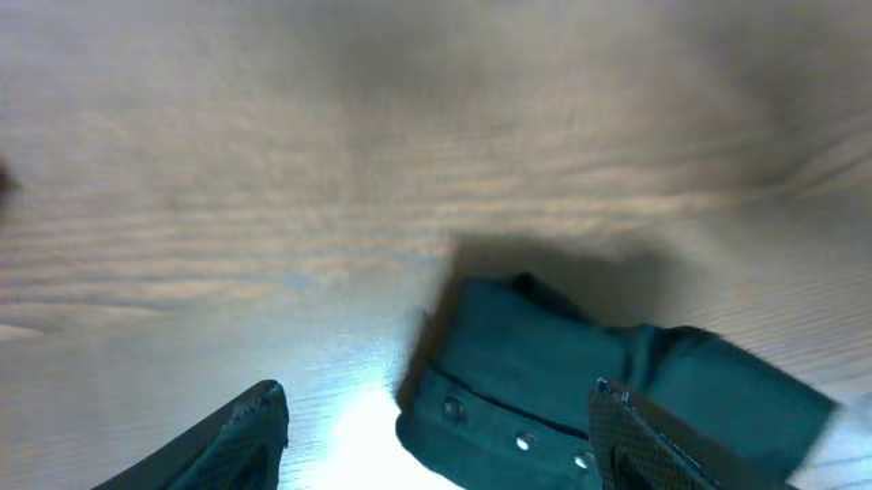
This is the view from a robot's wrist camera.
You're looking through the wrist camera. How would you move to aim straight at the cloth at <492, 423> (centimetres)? Just 3.3cm to the right and 14.0cm down.
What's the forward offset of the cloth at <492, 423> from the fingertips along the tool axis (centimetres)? Estimated 12.0cm.
